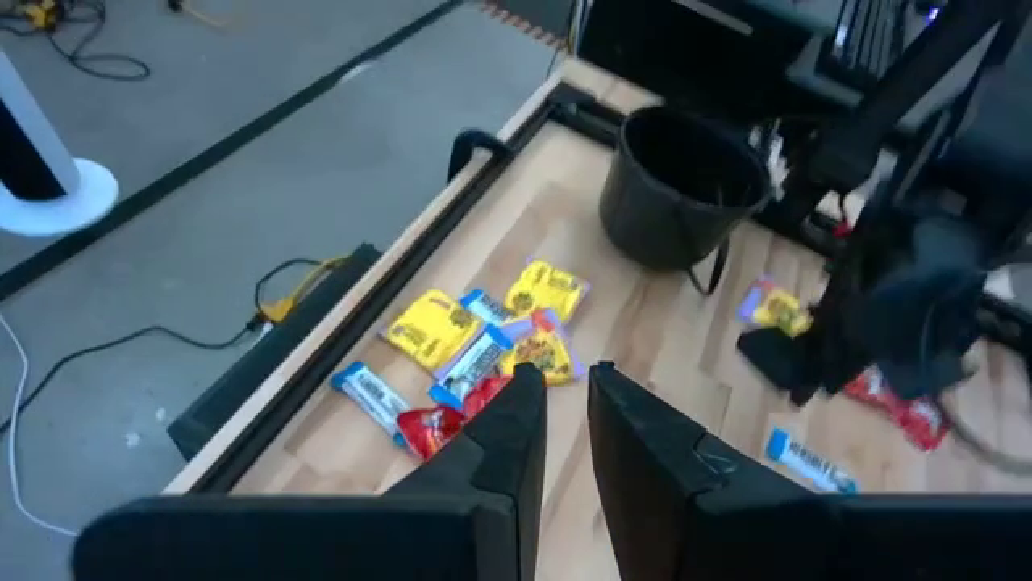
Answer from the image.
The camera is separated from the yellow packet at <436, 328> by 524 mm.
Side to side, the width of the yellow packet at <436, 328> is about 72 mm.
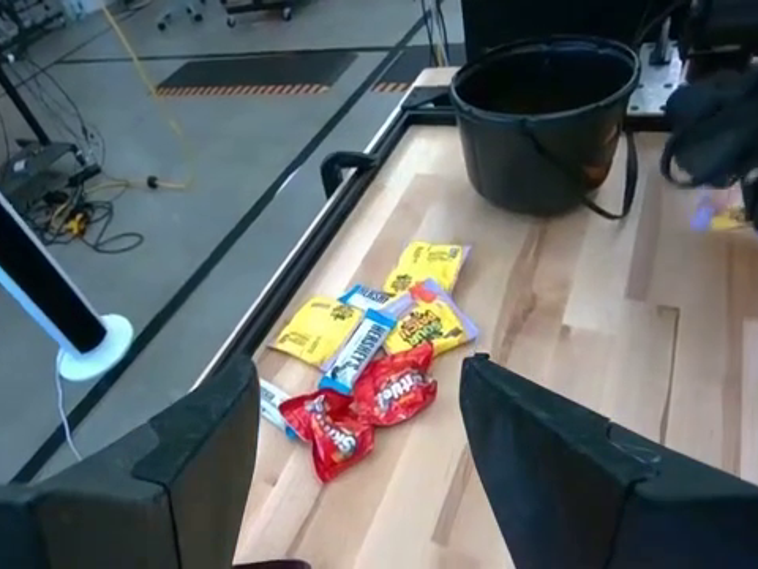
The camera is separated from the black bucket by 583 mm.
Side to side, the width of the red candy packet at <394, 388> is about 69 mm.
